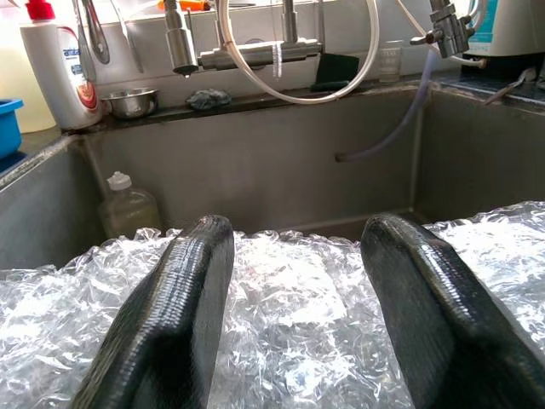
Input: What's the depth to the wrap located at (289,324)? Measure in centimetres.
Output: 11.5 cm
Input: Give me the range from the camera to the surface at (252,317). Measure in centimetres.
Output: 11.8 cm
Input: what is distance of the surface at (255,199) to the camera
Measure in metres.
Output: 0.574 m
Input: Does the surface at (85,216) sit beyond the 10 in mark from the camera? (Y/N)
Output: Y
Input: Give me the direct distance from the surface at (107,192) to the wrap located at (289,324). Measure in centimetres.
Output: 47.4 cm
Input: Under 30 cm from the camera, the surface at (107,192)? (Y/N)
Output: N
